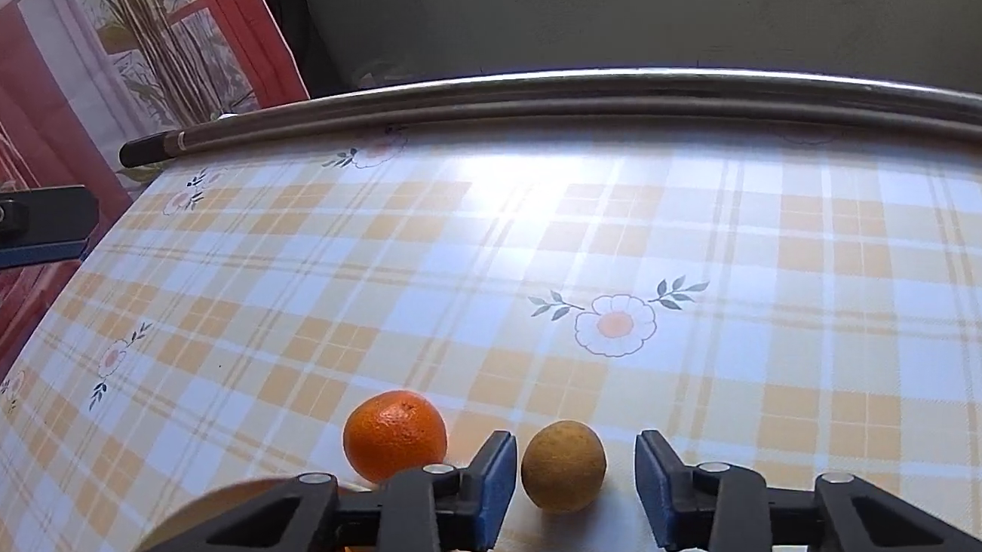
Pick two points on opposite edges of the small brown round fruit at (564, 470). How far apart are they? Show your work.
True span ≈ 2.8 cm
Endpoints: (564, 420), (564, 513)
Span in pixels = 513 − 420 = 93 px
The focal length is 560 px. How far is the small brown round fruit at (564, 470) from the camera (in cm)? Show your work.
Distance = focal length × true span / span in pixels = 560 × 2.8 / 93 = 16.9 cm
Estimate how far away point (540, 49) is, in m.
1.34
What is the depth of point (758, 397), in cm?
17.9
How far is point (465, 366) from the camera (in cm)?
21.4
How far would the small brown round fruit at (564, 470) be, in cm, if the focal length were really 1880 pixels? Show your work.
Distance = focal length × true span / span in pixels = 1880 × 2.8 / 93 = 56.6 cm
